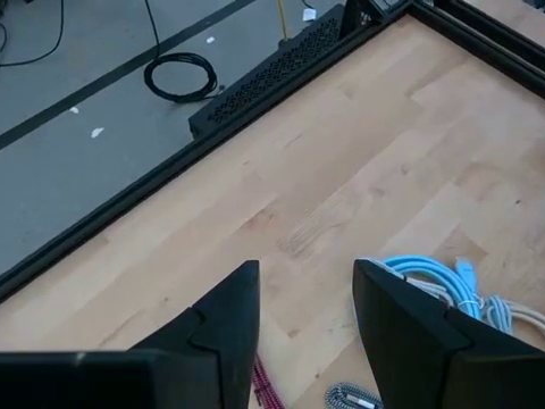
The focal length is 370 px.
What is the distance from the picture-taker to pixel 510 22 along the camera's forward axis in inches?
25.23

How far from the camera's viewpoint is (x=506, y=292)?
1.420 ft

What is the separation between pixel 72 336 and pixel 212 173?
0.837ft

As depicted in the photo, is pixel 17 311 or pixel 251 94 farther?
pixel 251 94

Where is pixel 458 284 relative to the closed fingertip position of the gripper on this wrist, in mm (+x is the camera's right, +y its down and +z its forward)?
(199, 70, 302)

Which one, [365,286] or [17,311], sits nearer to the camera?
[365,286]

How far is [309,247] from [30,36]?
2039mm

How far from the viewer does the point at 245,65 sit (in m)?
1.752

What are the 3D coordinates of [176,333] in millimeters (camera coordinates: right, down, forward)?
(-17, 22, 64)

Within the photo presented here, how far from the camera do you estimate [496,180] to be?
0.503 meters

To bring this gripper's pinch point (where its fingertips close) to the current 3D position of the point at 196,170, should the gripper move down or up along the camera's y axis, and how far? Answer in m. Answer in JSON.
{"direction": "up", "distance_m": 0.066}

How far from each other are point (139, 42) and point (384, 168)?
169.7 centimetres

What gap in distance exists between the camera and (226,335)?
2.52 inches

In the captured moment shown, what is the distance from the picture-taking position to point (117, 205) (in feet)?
1.493

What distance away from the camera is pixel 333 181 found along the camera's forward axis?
49.7 centimetres

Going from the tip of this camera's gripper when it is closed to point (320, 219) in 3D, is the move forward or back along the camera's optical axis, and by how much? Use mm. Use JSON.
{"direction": "forward", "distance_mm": 362}

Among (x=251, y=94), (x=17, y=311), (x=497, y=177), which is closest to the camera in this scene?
(x=17, y=311)

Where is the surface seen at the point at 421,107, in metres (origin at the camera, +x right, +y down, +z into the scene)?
(0.226, -0.147, 0.558)

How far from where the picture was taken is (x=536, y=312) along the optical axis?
15.96 inches

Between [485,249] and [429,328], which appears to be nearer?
[429,328]

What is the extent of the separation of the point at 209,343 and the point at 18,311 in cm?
46.0

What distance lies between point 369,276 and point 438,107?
545 millimetres

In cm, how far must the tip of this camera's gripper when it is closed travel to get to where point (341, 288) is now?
34.0

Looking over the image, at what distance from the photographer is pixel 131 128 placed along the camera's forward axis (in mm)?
1563

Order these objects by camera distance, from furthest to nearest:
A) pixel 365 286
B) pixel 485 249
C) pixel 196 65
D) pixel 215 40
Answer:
pixel 215 40
pixel 196 65
pixel 485 249
pixel 365 286

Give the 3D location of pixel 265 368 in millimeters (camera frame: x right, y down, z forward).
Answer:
(-8, 176, 392)

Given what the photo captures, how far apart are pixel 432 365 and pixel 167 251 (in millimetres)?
417
